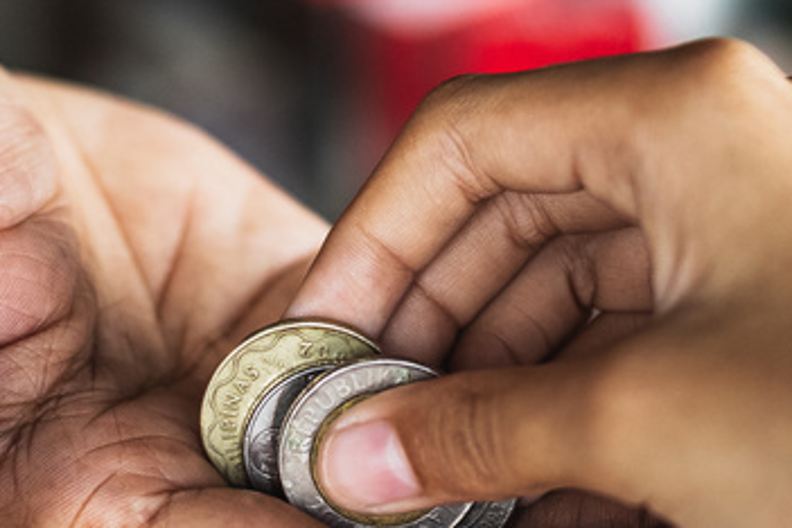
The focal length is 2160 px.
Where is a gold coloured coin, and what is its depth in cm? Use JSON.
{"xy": [265, 377], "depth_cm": 29.6}
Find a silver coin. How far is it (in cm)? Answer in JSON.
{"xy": [308, 445], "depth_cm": 28.9}
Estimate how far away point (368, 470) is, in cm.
26.4
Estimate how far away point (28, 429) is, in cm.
28.0
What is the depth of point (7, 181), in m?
0.298
